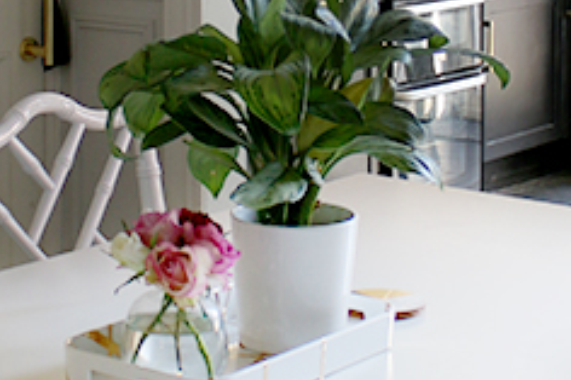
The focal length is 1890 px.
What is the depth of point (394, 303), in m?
2.258
